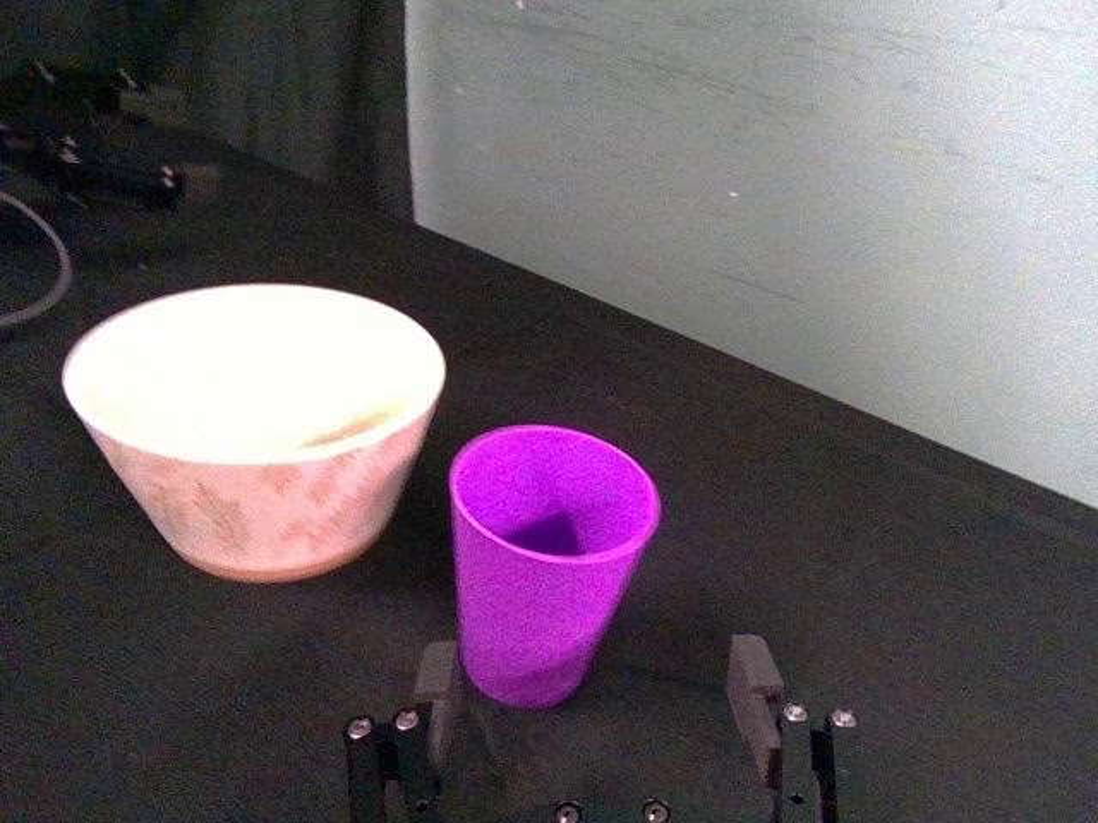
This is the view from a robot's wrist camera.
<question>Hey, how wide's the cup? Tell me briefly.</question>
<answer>Around 55 millimetres, I'd say.</answer>
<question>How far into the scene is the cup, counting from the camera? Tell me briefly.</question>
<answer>Estimated at 182 millimetres.</answer>
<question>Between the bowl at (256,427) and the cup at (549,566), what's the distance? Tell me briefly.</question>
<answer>Looks like 199 millimetres.</answer>
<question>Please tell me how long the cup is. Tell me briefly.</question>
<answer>99 millimetres, roughly.</answer>
